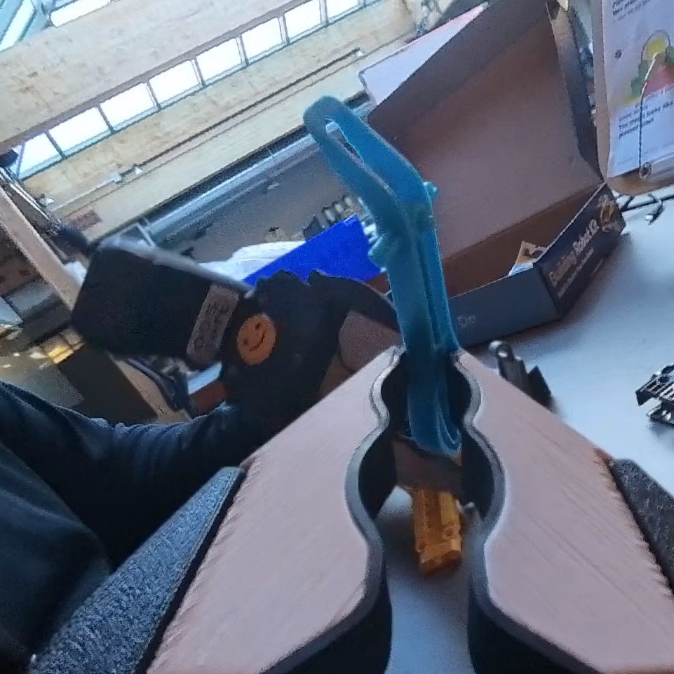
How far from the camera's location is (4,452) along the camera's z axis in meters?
0.40

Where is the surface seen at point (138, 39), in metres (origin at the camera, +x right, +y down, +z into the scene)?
(-1.524, -2.356, 5.344)

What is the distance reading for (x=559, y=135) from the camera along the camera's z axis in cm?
66.9

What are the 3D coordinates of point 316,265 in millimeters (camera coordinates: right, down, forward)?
(-22, -107, 950)

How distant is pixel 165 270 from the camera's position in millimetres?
246

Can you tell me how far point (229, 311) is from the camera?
0.987ft

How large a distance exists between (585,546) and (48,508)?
15.40 inches

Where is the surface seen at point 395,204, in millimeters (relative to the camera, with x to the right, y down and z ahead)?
(13, -27, 121)

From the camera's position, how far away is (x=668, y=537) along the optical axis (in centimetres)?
7.2

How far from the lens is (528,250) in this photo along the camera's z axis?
707 mm

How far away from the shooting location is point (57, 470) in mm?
451

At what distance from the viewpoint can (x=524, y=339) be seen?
19.79 inches

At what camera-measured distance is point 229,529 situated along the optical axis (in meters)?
0.08
